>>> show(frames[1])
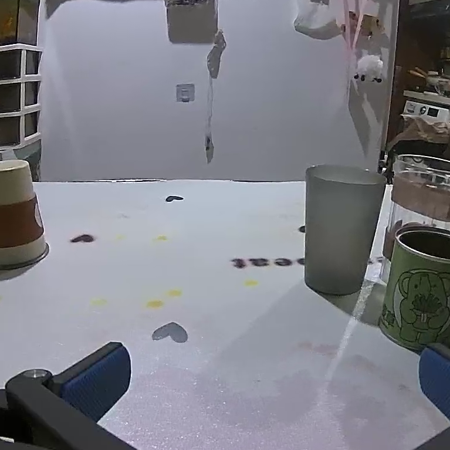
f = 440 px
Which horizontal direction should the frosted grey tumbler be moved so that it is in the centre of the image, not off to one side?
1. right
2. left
2. left
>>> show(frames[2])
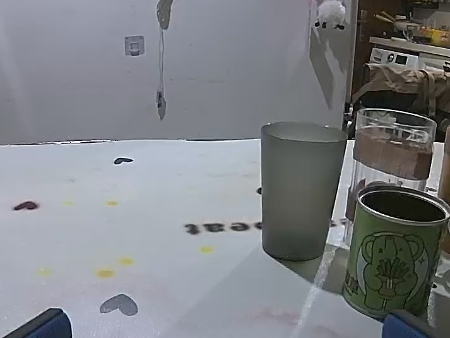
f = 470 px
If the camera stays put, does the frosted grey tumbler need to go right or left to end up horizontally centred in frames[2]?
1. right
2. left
2. left
